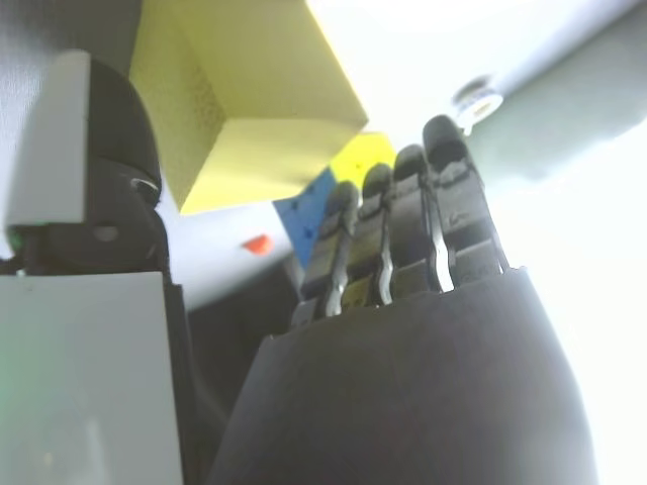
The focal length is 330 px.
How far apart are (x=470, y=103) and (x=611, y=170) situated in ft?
0.66

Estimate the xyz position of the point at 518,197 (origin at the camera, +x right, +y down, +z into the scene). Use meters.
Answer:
(0.221, -0.078, 0.429)

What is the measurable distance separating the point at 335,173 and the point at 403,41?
3.89 inches

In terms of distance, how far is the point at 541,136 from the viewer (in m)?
0.39

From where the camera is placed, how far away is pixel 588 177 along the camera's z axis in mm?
391

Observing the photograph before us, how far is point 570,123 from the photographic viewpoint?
0.38 metres

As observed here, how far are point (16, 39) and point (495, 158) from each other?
0.45 metres

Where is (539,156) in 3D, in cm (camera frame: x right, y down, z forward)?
(23.3, -12.3, 40.0)

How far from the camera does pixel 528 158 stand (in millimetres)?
408

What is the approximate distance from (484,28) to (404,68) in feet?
0.21

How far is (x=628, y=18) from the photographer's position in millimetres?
326

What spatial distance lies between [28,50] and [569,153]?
0.46 metres

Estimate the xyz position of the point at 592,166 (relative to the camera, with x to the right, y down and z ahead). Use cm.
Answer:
(28.6, -10.6, 38.2)

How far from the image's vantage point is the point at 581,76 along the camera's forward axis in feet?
1.18

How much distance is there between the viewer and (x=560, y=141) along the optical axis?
38.5cm

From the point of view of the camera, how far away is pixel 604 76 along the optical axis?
348 millimetres

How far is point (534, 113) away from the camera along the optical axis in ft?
1.29

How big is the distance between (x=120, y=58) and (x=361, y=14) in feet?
0.39
